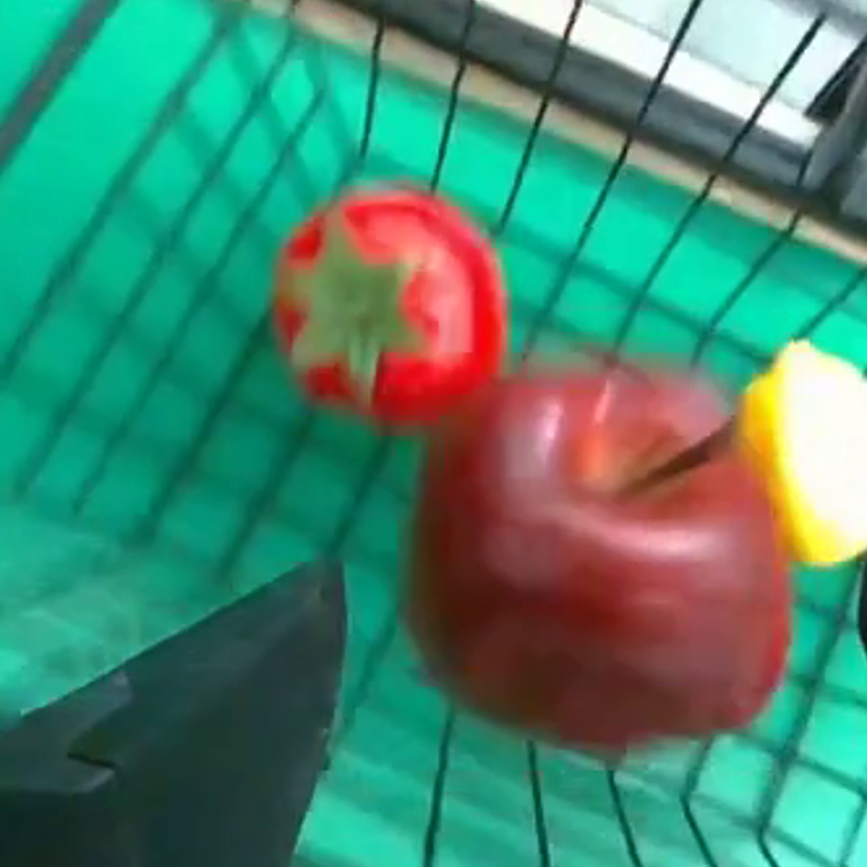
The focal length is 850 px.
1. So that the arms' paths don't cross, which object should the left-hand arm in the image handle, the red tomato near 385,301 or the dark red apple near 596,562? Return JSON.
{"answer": "the red tomato"}
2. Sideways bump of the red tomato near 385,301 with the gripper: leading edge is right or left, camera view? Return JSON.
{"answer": "left"}
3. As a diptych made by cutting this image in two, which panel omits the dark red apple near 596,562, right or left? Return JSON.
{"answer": "left"}
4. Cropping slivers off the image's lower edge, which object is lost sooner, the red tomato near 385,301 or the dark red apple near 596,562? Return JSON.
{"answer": "the dark red apple"}
